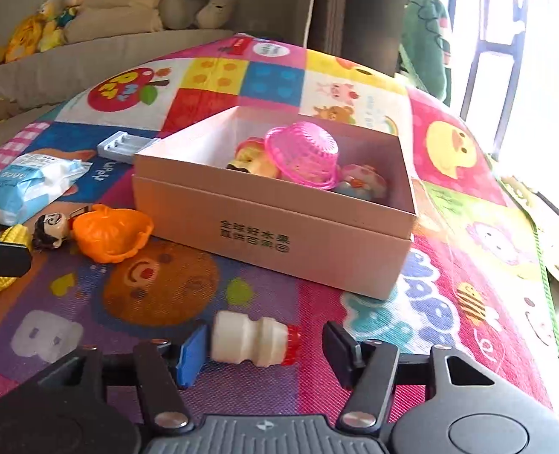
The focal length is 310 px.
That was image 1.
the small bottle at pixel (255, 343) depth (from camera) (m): 0.129
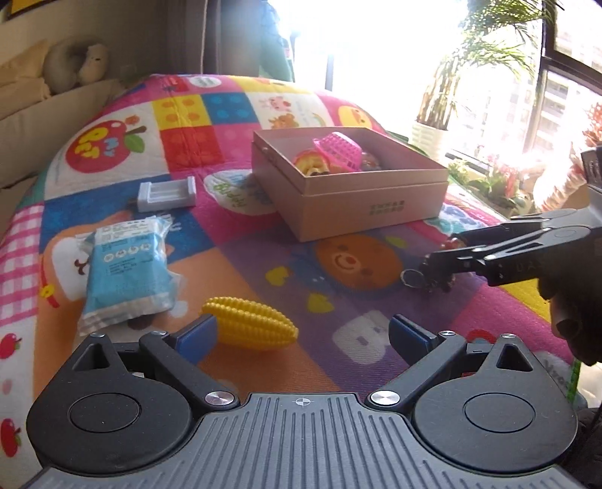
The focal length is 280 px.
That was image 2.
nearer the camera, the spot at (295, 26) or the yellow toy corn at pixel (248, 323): yellow toy corn at pixel (248, 323)
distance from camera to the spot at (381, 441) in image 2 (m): 0.046
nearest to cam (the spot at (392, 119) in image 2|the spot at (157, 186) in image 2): spot at (157, 186) in image 2
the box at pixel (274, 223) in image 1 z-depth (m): 0.202
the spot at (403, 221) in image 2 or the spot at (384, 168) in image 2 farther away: spot at (384, 168) in image 2
